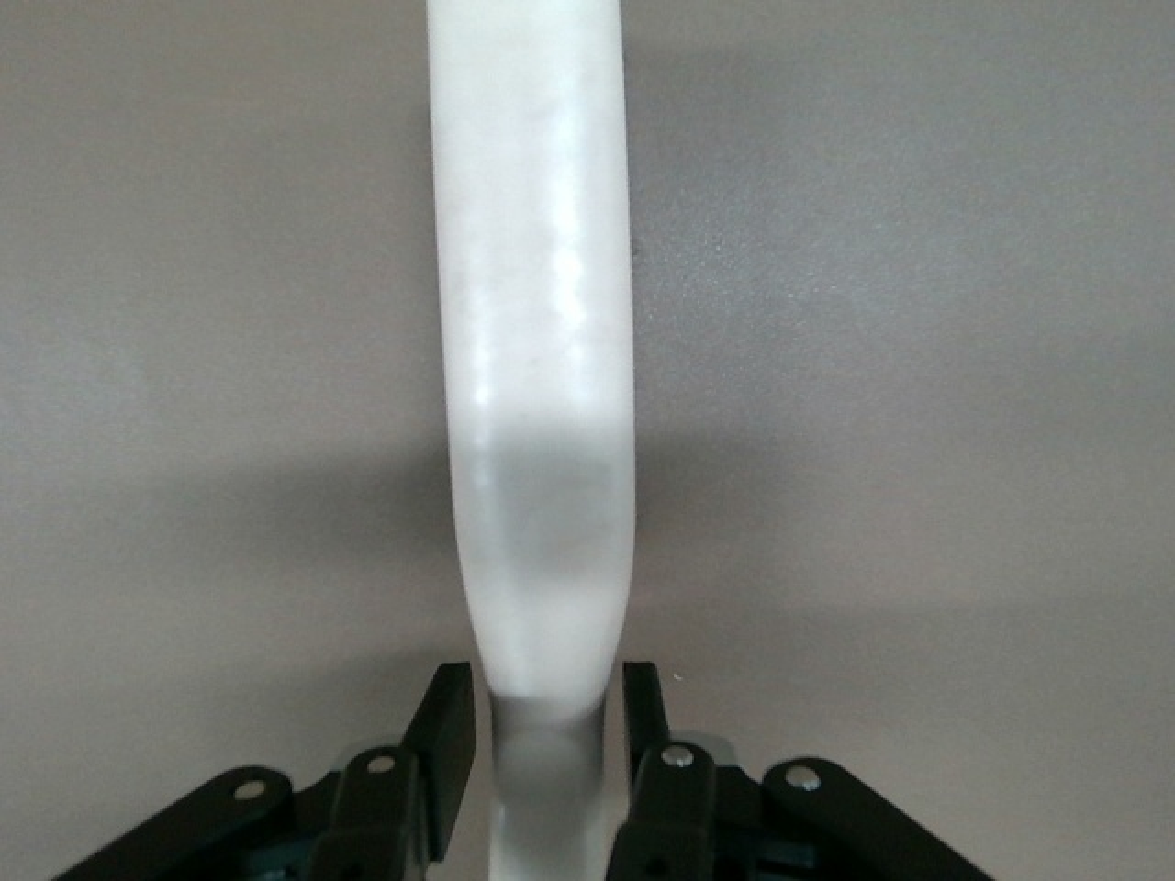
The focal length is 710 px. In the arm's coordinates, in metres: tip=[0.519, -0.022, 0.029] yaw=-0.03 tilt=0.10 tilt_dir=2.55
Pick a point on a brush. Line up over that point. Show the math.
Brush: at (533, 369)
Going straight down, the gripper lands at: (545, 701)
Error right in the picture ~ 0.003 m
Error up in the picture ~ 0.075 m
Picture right, in the arm's axes = (cos(yaw), sin(yaw)) = (cos(-0.03), sin(-0.03)) = (1.000, -0.030)
Picture up, in the arm's axes = (-sin(yaw), cos(yaw)) = (0.030, 1.000)
Move = error right * picture right + error up * picture up = 0.003 * (1.000, -0.030) + 0.075 * (0.030, 1.000) = (0.005, 0.075) m
Goal = tip + move = (0.519, -0.022) + (0.005, 0.075) = (0.524, 0.053) m
Distance to move = sqrt(0.005**2 + 0.075**2) = 0.075 m
Lined up before moving (within 0.02 m)? 0.075 >= 0.02, so no
